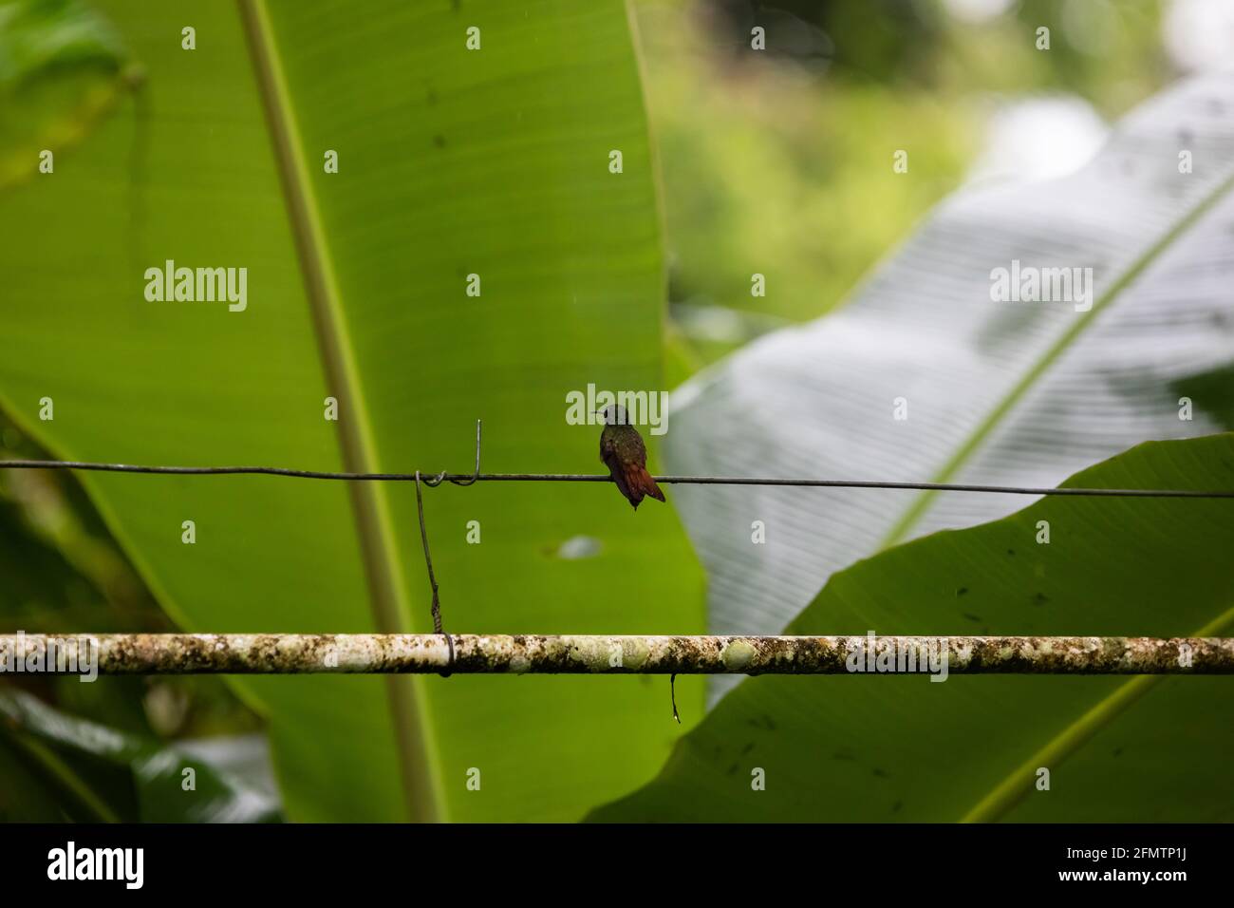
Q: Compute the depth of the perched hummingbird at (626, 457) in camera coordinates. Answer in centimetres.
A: 120.0
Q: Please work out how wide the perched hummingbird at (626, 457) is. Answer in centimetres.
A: 3.5
